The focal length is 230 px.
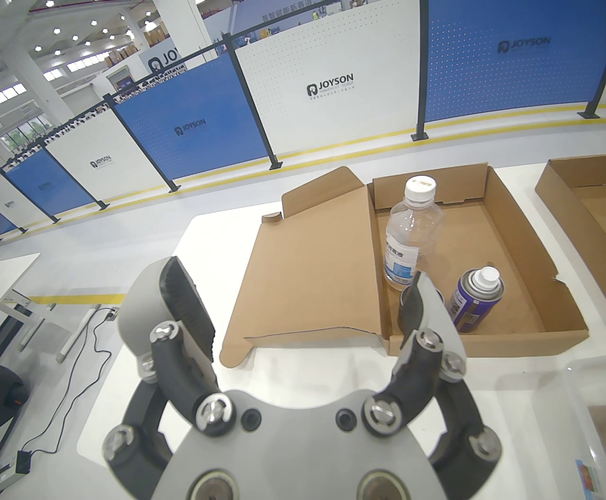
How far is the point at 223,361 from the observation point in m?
0.361

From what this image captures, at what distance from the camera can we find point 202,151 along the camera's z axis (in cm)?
251.2

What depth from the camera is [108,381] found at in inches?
16.39

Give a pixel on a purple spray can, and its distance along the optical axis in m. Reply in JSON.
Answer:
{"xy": [474, 297], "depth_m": 0.237}

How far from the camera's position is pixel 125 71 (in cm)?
271.3

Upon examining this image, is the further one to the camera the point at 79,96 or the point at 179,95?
the point at 79,96

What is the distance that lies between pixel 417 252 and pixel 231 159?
2705mm

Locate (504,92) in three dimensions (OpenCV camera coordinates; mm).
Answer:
(1730, -1397, 1717)

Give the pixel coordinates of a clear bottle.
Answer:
(412,236)

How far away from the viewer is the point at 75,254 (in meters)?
2.538

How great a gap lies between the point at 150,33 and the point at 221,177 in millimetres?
1935

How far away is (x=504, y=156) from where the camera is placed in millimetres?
1603

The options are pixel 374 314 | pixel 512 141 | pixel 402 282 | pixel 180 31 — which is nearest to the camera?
pixel 374 314

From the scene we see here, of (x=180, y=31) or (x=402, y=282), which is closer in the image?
(x=402, y=282)

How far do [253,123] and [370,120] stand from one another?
113.4cm

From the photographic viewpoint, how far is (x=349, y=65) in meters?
1.763

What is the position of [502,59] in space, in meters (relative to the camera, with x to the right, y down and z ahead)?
(1.580, -1.542, 1.545)

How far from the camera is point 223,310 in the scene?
0.441m

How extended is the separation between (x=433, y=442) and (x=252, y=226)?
52.1 centimetres
